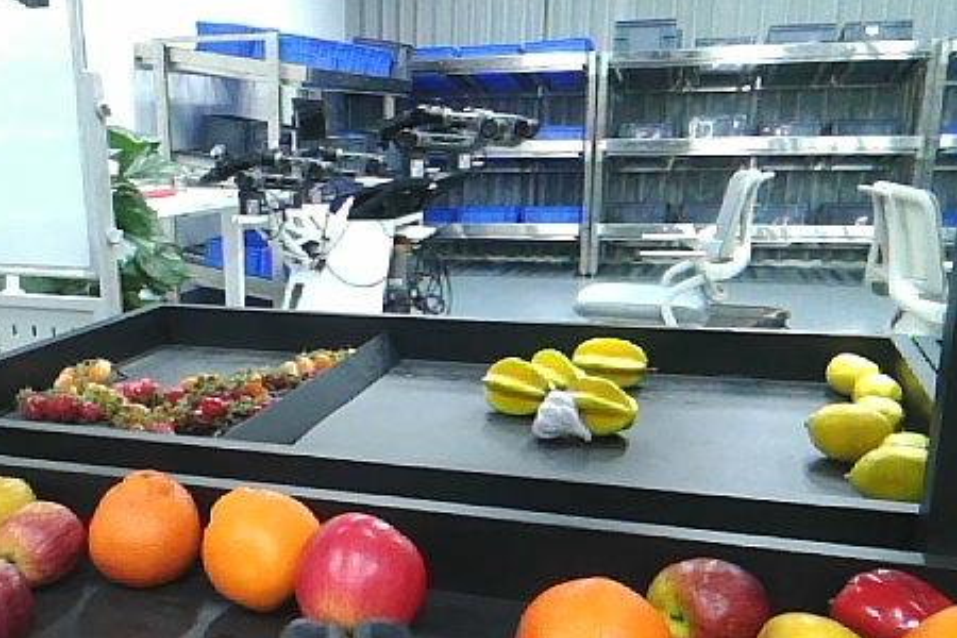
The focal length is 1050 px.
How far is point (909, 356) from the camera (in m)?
1.314
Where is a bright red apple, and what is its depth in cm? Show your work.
Location: (360, 571)
Edges: (302, 555), (427, 591)
Size in pixels = sqrt((427 - 302)**2 + (591 - 555)**2) = 130 px
Physical size ~ 9.4 cm
Distance from the camera = focal length * physical size / size in pixels = 1050 * 9.4 / 130 = 75.9 cm
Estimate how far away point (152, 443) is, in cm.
104.8
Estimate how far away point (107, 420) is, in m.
1.358
